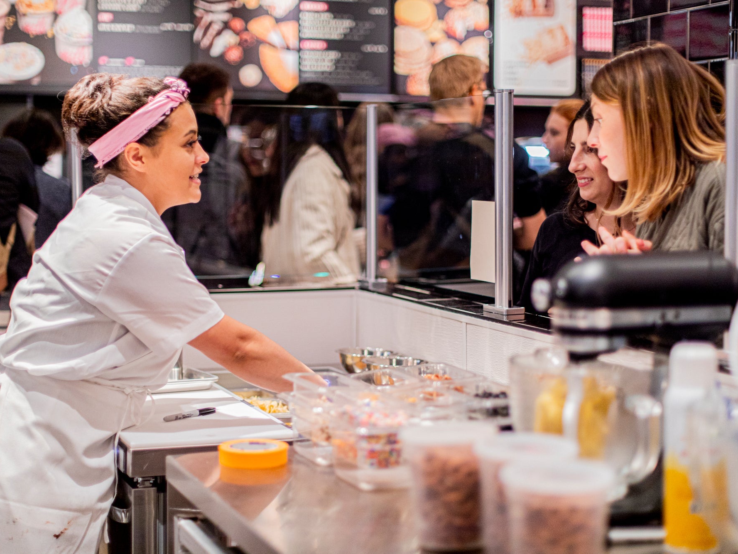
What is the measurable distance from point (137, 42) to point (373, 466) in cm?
354

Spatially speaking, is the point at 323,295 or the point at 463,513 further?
the point at 323,295

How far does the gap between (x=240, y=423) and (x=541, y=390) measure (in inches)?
42.3

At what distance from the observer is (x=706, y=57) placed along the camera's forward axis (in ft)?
6.89

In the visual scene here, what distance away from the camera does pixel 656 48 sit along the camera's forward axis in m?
1.90

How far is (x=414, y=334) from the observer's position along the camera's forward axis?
2679 millimetres

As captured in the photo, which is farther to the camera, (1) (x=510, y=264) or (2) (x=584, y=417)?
(1) (x=510, y=264)

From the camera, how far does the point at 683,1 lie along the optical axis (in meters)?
2.17

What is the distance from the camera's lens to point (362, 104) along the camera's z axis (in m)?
3.09

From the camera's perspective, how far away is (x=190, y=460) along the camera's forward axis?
162 cm

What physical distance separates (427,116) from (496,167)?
0.85 meters

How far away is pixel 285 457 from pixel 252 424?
0.53 m

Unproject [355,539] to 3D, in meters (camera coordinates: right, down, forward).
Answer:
(-0.02, 0.34, 1.18)

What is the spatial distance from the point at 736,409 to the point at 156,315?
4.03ft

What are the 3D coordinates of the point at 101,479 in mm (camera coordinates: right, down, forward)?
(-602, 454, 2040)

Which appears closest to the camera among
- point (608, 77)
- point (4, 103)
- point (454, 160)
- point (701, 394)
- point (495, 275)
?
point (701, 394)

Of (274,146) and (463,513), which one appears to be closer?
(463,513)

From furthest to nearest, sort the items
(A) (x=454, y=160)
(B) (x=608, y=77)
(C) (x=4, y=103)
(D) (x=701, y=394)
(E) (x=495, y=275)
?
(C) (x=4, y=103) > (A) (x=454, y=160) > (E) (x=495, y=275) > (B) (x=608, y=77) > (D) (x=701, y=394)

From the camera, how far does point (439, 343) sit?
8.28ft

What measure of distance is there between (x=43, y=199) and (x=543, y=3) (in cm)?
288

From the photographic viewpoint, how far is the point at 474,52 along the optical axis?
195 inches

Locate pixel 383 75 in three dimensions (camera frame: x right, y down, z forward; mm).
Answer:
(77, -1067, 4817)

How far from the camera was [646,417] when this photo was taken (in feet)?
3.93
